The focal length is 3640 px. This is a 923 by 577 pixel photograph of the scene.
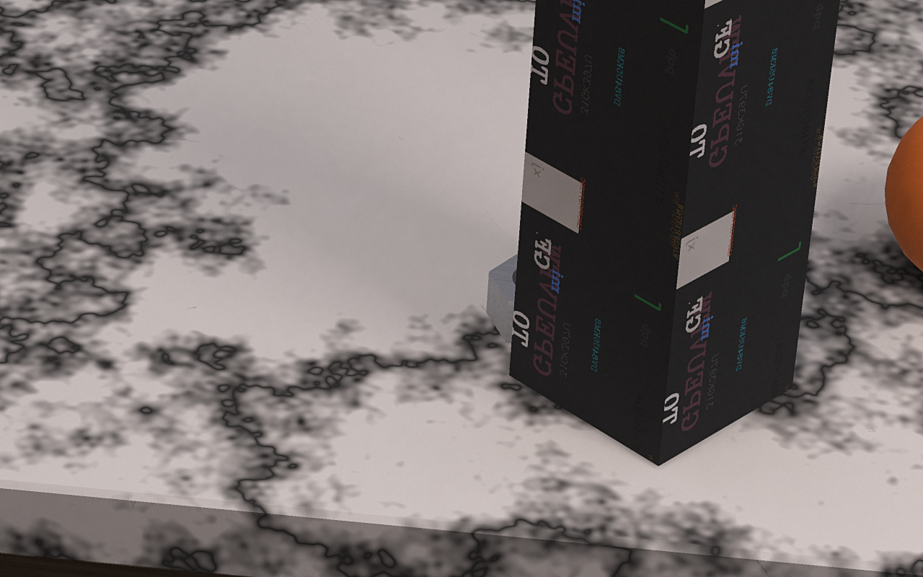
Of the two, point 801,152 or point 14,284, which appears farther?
point 14,284

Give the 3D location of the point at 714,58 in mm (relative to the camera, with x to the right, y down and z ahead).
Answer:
(77, -70, 1105)

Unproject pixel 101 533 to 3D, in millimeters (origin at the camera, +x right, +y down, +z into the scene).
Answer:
(-115, 78, 1167)

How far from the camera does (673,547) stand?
3.777ft

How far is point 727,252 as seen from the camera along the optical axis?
1158 mm

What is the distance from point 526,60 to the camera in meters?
1.399

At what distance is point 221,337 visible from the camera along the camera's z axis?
1.234 meters

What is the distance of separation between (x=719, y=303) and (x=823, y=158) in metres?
0.197

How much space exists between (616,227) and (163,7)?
1.064ft

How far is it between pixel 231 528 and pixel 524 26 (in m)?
0.330

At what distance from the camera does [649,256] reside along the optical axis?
1149 millimetres

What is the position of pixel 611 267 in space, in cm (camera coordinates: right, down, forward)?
(4.8, -0.7, 116.4)

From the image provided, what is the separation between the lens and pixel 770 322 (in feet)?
3.923

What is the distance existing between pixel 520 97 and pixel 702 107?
0.884 ft

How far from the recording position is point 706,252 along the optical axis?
1.149m

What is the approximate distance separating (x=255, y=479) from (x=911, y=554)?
0.210 meters

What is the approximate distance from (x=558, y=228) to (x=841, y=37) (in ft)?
0.946

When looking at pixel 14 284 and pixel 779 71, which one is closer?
pixel 779 71

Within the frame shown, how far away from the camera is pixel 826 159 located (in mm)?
1349

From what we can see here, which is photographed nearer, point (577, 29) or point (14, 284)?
point (577, 29)

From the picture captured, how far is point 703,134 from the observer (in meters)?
1.118
